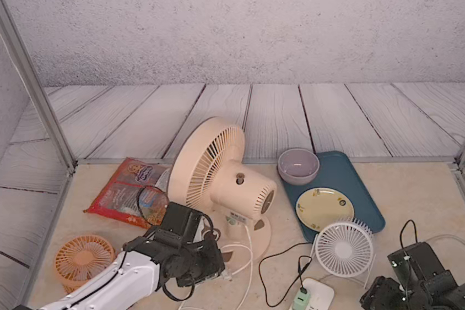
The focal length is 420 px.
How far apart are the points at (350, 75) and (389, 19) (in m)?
0.16
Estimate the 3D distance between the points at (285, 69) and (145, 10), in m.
0.36
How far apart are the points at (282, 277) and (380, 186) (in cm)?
41.2
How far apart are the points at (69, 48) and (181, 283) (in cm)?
63.0
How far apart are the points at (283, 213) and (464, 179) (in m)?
0.57
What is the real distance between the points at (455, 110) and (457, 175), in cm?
19.6
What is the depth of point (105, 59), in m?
1.02
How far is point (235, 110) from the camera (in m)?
1.14
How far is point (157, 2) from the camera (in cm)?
92.3
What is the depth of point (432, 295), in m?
0.59
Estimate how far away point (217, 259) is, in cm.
78.4
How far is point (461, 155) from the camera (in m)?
1.24
